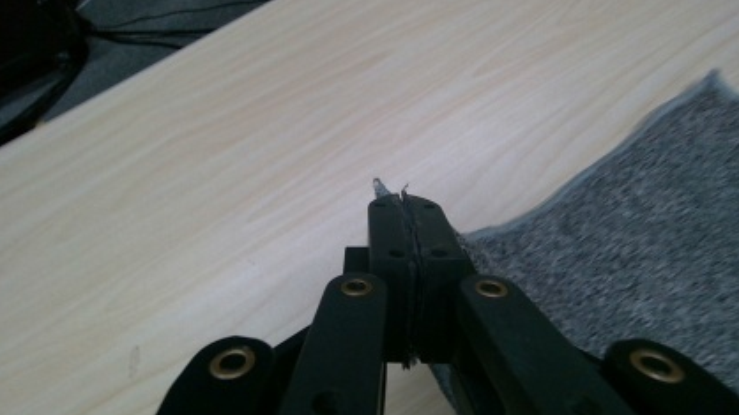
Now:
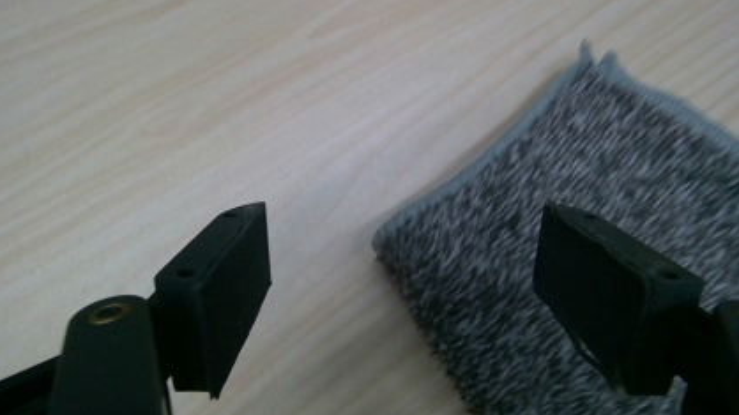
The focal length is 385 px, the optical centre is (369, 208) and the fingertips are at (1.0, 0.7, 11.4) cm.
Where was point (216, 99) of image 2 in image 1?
[416, 119]
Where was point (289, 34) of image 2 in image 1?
[458, 74]
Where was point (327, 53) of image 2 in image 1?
[487, 86]
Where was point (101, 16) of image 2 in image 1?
[332, 69]
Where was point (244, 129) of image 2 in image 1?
[437, 138]
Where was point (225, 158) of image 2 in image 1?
[427, 156]
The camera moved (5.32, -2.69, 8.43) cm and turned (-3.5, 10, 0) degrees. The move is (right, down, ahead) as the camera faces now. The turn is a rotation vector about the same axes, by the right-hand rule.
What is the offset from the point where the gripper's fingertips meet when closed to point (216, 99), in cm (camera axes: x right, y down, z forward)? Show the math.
In image 1: (416, 119)
Lens distortion: small
Corrected for the turn = (416, 119) rotated by (3.5, -10, 0) degrees = (349, 94)
Shift in x = 349 − 216 = 133 px
Pixels from centre = 349 − 369 = -20 px
Depth = (focal length × move right − pixels from centre × move ahead) ÷ shift = (385 × 5.32 − (-20) × 8.43) ÷ 133 = (2048.2 − (-168.6)) ÷ 133 = 2216.8 ÷ 133 = 16.7 cm
Right of the camera = (x − centre x) × depth ÷ focal length = (216 − 369) × 16.7 ÷ 385 = -6.6 cm
Down from the camera = (y − centre y) × depth ÷ focal length = (99 − 208) × 16.7 ÷ 385 = -4.7 cm
From the fingertips = (right, down, depth) − fingertips = (-6.6, -4.7, 16.7) − (1.0, 0.7, 11.4) = (-7.6, -5.4, 5.3) cm
Between the fingers? no
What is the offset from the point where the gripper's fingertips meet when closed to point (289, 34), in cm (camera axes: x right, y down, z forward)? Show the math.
In image 1: (458, 74)
Lens distortion: small
Corrected for the turn = (458, 74) rotated by (3.5, -10, 0) degrees = (391, 51)
Shift in x = 391 − 289 = 102 px
Pixels from centre = 391 − 369 = 22 px
Depth = (focal length × move right − pixels from centre × move ahead) ÷ shift = (385 × 5.32 − 22 × 8.43) ÷ 102 = (2048.2 − 185.46) ÷ 102 = 1862.74 ÷ 102 = 18.3 cm
Right of the camera = (x − centre x) × depth ÷ focal length = (289 − 369) × 18.3 ÷ 385 = -3.8 cm
Down from the camera = (y − centre y) × depth ÷ focal length = (34 − 208) × 18.3 ÷ 385 = -8.3 cm
From the fingertips = (right, down, depth) − fingertips = (-3.8, -8.3, 18.3) − (1.0, 0.7, 11.4) = (-4.8, -9.0, 6.9) cm
Between the fingers? no
